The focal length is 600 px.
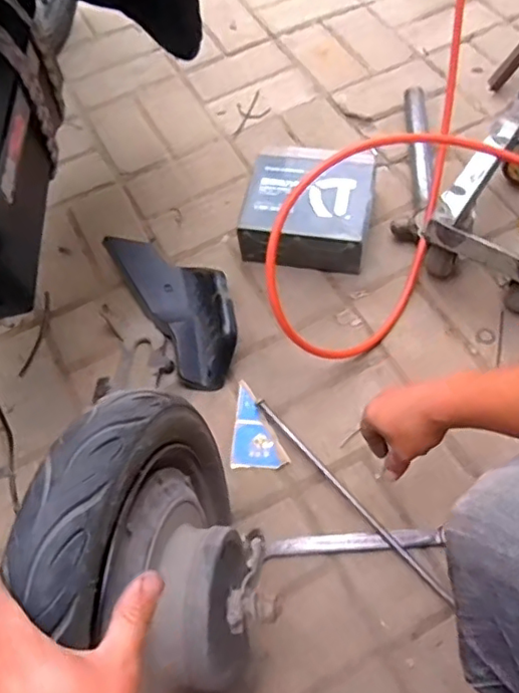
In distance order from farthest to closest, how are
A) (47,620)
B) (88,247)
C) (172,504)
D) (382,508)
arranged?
1. (88,247)
2. (382,508)
3. (172,504)
4. (47,620)

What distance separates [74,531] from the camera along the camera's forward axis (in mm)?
372

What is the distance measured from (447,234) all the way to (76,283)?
0.533 meters

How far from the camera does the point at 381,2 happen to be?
1.173 metres

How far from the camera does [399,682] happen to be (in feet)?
2.019

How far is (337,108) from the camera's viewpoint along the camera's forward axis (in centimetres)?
102.6

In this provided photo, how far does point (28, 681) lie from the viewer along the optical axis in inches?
11.61

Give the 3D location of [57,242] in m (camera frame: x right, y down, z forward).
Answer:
(-0.315, -0.162, 0.941)

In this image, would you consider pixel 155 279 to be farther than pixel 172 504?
Yes

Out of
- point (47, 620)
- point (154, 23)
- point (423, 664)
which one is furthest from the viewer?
point (154, 23)

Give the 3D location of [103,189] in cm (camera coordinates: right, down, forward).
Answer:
(-25.7, -25.9, 99.4)

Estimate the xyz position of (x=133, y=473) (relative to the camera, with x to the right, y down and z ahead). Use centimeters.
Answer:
(-9.1, 9.2, 43.1)

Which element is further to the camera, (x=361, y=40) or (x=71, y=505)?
(x=361, y=40)

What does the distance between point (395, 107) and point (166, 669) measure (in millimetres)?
897

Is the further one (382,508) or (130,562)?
(382,508)

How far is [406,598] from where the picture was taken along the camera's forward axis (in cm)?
65.5

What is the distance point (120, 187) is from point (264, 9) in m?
0.496

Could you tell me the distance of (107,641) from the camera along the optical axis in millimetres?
325

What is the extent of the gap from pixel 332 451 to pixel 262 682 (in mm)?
264

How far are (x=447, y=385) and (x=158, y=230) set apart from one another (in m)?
0.575

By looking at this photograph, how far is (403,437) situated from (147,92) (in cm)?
85.2

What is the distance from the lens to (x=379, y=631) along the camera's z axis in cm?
64.1

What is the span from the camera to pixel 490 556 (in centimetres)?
37.0
